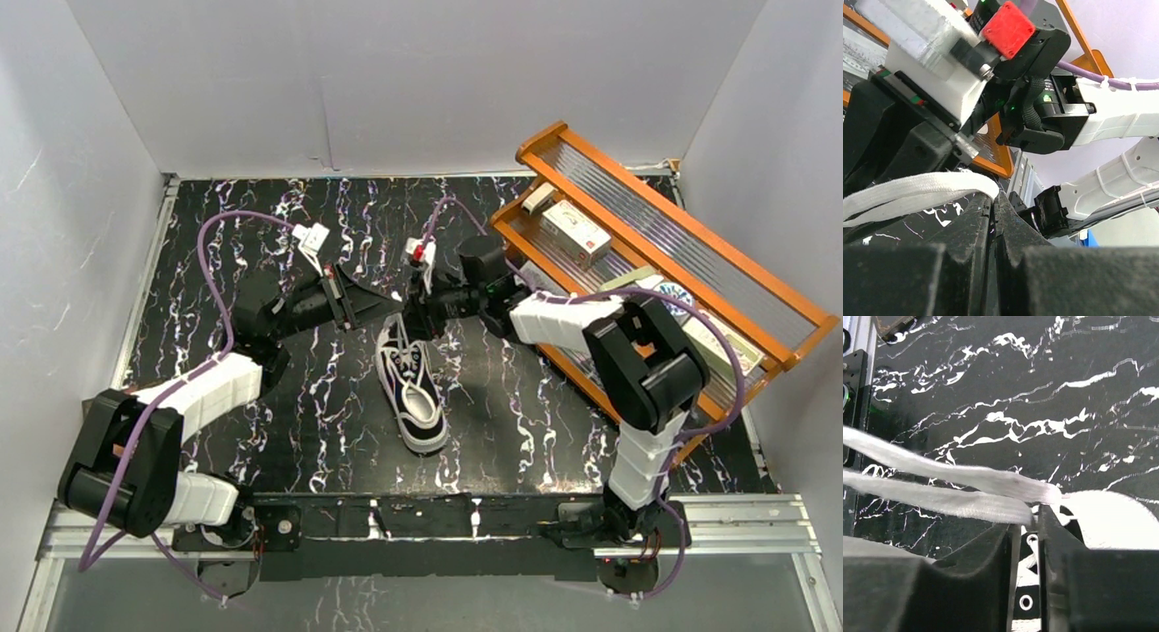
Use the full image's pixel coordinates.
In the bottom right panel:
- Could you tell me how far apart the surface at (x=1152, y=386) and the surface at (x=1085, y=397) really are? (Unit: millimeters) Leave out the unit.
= 61
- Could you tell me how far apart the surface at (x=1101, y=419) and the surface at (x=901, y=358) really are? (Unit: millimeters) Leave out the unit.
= 308
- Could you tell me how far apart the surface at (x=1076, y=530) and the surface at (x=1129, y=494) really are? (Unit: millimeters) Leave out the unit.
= 63
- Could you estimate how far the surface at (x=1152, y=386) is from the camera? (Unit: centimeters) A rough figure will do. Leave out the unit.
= 24
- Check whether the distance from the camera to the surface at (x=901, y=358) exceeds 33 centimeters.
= Yep
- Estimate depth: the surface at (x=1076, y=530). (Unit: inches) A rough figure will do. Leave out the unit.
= 7
